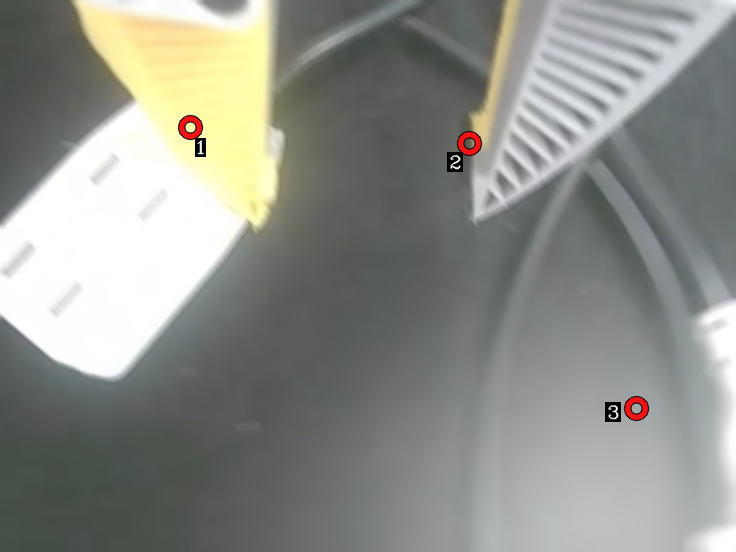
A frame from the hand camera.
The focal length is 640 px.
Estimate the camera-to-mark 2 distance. Approximately 118mm.
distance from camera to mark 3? Approximately 122mm.
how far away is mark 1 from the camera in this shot Approximately 103mm.
